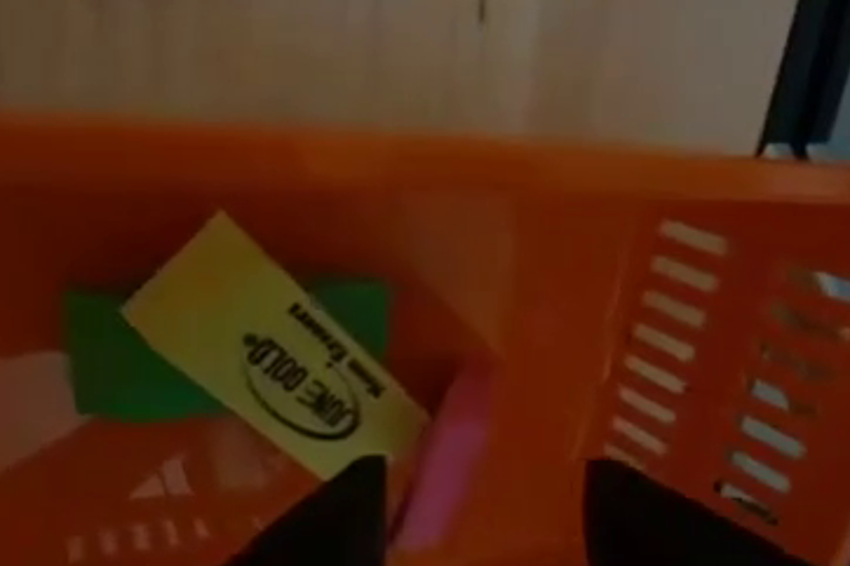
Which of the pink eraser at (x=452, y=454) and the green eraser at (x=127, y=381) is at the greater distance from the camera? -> The pink eraser
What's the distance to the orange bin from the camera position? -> 5.5 inches
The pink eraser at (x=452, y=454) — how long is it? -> 1.5 inches
